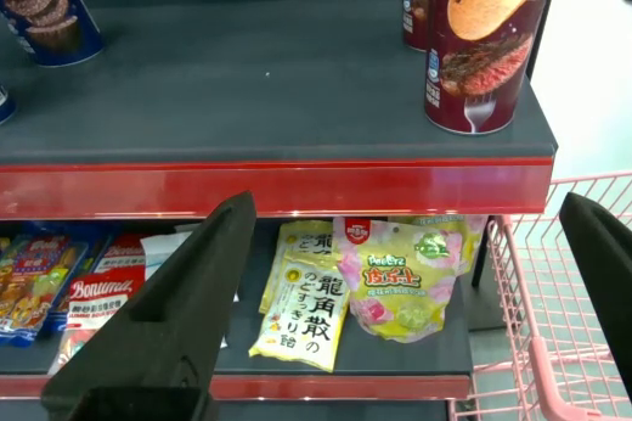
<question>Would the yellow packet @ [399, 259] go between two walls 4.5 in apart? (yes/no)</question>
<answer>no</answer>
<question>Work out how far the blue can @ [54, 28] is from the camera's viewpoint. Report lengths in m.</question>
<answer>The camera is 0.353 m from the blue can @ [54, 28].</answer>
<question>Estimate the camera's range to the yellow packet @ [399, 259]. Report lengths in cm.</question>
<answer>Somewhere near 52.0 cm.</answer>
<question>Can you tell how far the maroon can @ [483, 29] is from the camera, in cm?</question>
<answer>Depth: 22.6 cm.</answer>
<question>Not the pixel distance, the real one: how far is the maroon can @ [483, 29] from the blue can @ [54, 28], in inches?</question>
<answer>Best guess: 14.6 in.</answer>
